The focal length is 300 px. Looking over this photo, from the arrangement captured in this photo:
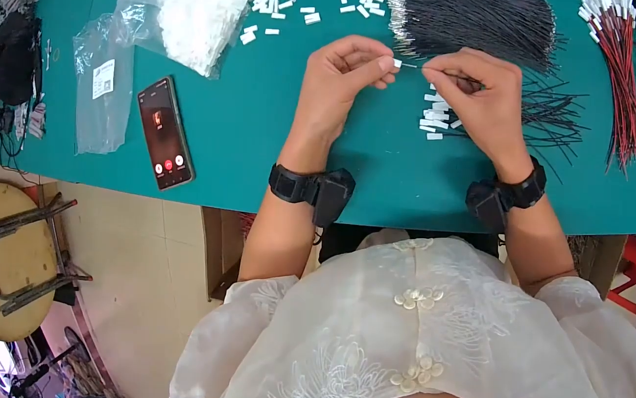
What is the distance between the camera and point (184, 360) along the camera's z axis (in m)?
0.22

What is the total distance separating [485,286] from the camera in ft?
0.80

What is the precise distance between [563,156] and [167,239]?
151.0cm

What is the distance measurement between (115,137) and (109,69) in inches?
5.14

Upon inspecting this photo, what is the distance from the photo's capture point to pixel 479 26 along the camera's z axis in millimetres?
282

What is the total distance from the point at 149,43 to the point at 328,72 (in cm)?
30.1

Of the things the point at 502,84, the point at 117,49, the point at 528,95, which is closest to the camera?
the point at 502,84

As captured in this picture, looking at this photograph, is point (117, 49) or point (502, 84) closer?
point (502, 84)

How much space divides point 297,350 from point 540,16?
1.534ft

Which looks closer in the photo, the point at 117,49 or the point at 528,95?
the point at 528,95

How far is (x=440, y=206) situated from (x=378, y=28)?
240mm

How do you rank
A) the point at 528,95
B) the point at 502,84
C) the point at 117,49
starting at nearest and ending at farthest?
the point at 502,84, the point at 528,95, the point at 117,49

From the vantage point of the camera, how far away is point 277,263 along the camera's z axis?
350mm

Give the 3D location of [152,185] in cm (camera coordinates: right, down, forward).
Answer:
(-26.1, -1.6, 42.5)

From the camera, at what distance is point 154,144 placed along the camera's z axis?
0.41 m

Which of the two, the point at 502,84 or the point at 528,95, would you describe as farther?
the point at 528,95

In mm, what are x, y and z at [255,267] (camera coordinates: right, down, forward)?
(-77, 84, 357)

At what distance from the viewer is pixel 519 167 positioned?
0.805 feet

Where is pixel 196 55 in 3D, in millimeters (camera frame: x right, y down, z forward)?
(-168, -186, 350)

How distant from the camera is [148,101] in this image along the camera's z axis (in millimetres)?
403

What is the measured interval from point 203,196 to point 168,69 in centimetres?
20.3

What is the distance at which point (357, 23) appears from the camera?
0.33 metres

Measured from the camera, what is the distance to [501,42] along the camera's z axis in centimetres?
28.5
